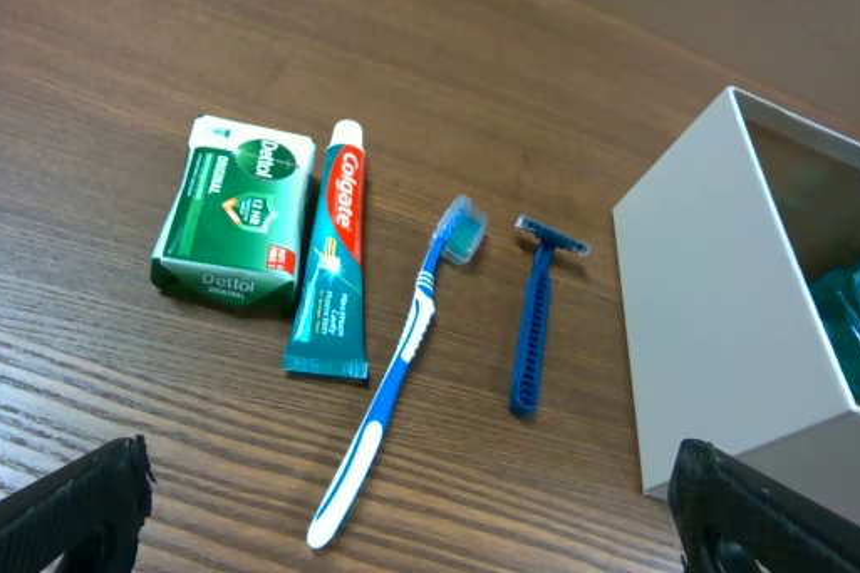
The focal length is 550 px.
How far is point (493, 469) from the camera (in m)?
0.226
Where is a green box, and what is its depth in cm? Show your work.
Position in the image: (228, 247)
Edge pixels: (175, 201), (302, 227)
Size in the image = sqrt((302 - 175)^2 + (227 - 201)^2) = 130 px
True size ≈ 5.1 cm
Distance = focal length * true size / size in the image = 550 * 5.1 / 130 = 21.6 cm
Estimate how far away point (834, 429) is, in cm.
17.2
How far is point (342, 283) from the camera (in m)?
0.238
